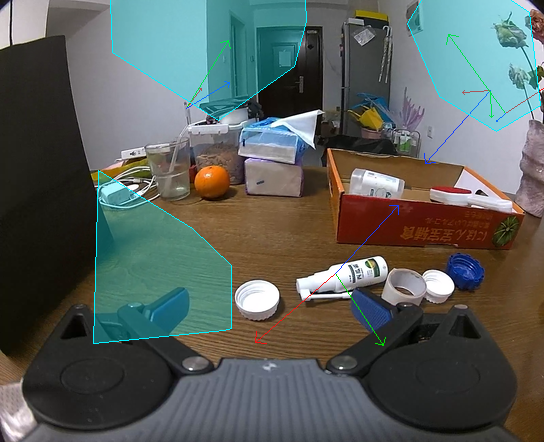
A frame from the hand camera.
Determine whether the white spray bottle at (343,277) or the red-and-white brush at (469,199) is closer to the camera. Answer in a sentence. It looks like the white spray bottle is nearer.
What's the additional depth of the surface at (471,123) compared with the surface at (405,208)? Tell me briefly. Roughly 710 mm farther from the camera.
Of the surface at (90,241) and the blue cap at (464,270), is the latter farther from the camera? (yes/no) no
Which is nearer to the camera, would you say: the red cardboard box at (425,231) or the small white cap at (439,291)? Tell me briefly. Closer: the small white cap
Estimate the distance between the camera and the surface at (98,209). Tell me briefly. 302 mm or so.
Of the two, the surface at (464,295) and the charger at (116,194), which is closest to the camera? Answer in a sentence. The surface at (464,295) is closest.
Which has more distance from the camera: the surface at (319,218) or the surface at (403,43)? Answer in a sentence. The surface at (403,43) is further away.
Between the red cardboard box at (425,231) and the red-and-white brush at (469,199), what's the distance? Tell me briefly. About 117 mm.
